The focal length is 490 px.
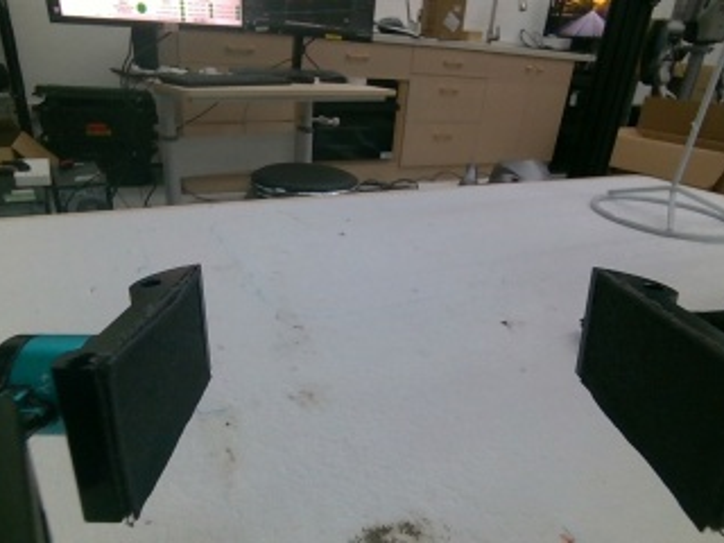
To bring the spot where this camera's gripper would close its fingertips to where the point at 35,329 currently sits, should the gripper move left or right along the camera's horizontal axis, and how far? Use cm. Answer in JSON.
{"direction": "left", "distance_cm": 16.3}

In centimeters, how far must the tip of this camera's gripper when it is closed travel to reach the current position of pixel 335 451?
8.7

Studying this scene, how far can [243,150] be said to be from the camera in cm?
197.3

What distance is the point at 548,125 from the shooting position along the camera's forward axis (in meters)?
3.21

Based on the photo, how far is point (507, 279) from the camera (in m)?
0.33

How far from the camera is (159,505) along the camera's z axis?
14.8cm

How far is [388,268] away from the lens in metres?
0.33

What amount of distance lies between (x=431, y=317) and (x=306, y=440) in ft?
0.38

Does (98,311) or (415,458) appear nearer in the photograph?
(415,458)

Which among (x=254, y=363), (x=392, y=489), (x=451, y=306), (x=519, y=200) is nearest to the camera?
(x=392, y=489)

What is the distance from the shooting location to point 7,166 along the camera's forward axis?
1404 millimetres

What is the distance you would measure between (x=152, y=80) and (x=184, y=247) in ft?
4.17

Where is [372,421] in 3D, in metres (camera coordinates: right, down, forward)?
(0.004, 0.059, 0.193)

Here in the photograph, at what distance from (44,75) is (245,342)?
121.13 inches

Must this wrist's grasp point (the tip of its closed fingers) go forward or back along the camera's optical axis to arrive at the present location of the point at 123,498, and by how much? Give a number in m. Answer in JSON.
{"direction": "back", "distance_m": 0.049}

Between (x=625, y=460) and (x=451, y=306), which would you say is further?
(x=451, y=306)

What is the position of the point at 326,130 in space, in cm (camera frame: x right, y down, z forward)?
(-19.3, -77.6, 267.9)

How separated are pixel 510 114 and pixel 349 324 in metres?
3.10

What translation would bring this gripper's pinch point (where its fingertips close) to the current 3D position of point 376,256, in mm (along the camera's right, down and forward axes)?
(4, -17, 233)

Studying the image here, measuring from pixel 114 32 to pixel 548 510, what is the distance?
3.17 metres

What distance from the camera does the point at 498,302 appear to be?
299 mm

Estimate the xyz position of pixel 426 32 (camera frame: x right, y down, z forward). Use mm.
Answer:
(363, -1346, 2762)

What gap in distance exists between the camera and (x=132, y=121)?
2319 millimetres

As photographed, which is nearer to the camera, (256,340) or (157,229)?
(256,340)

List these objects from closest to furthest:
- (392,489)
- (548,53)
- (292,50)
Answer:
(392,489)
(292,50)
(548,53)

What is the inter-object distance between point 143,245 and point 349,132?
253.1 cm

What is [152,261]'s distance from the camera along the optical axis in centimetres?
30.7
